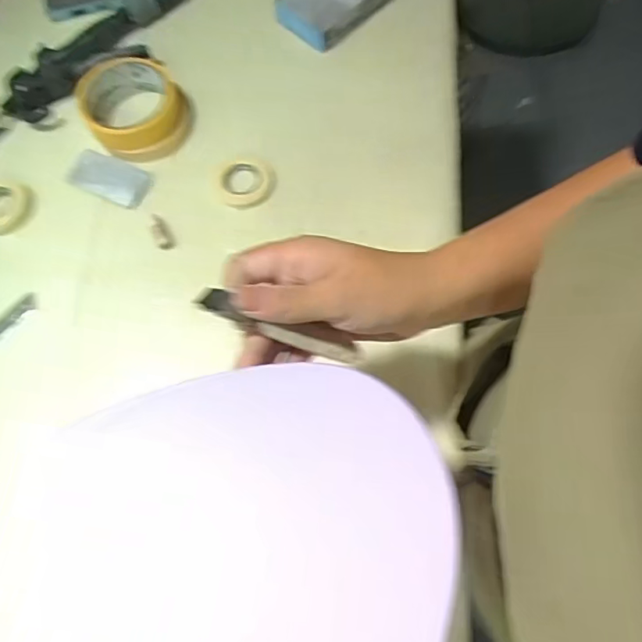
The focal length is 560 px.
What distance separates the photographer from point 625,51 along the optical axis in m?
1.261

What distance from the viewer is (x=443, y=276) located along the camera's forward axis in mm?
291

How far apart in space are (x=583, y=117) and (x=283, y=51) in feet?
3.208

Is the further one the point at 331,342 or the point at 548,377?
the point at 331,342

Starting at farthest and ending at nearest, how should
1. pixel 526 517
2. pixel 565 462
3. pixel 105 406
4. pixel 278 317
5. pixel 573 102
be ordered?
1. pixel 573 102
2. pixel 105 406
3. pixel 278 317
4. pixel 526 517
5. pixel 565 462

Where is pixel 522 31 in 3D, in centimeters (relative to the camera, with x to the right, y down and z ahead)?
(53.3, -76.7, 147.4)

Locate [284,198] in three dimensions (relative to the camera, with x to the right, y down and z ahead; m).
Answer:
(-0.034, -0.114, 0.517)

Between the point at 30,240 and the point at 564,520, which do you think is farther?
the point at 30,240

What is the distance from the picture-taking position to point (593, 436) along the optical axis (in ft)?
0.627

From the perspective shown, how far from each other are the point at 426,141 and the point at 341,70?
115 mm

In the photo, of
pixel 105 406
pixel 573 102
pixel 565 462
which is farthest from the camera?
pixel 573 102

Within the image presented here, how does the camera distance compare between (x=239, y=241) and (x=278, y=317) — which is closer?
(x=278, y=317)

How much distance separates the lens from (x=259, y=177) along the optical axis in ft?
1.719

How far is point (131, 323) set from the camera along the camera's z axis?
48.5 cm

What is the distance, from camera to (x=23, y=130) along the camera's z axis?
0.552m

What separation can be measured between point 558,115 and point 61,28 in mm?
1117

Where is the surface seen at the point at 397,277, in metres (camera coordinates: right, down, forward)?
(0.039, -0.022, 0.285)

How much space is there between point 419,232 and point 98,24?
395mm

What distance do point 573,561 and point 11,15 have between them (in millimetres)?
729

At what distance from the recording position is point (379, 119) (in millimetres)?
557

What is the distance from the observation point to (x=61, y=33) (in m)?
0.592

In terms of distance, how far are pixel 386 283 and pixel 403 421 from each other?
70 millimetres

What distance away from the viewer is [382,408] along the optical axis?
265 mm
